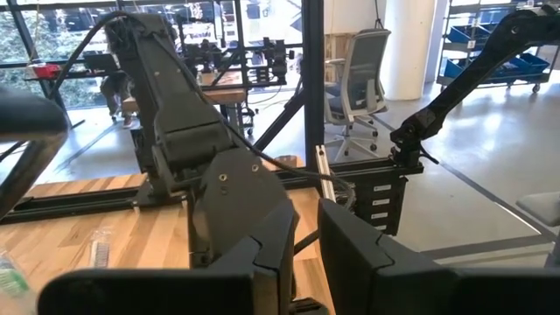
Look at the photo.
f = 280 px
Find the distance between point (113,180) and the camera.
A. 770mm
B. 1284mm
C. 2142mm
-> A. 770mm
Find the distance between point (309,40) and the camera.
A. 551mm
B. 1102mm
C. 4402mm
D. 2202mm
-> A. 551mm
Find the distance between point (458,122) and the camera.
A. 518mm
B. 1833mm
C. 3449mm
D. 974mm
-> C. 3449mm
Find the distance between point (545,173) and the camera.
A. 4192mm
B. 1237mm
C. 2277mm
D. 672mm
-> C. 2277mm
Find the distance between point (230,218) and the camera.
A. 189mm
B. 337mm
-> A. 189mm
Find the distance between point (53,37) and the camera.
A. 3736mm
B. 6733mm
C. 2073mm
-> A. 3736mm
